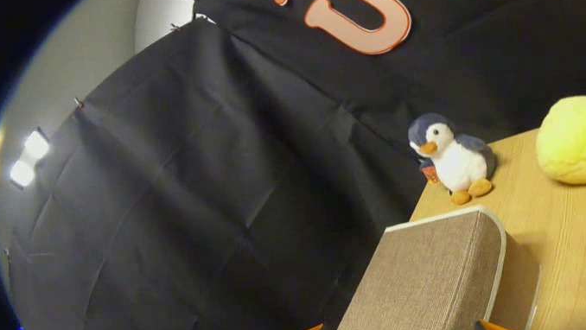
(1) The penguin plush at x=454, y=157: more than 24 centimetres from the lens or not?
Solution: Yes.
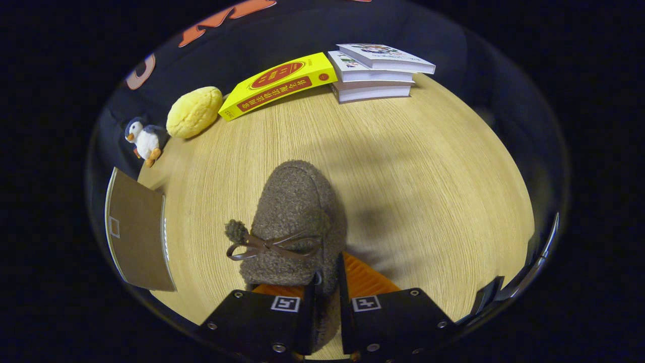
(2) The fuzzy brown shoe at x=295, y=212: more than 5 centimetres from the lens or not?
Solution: Yes.
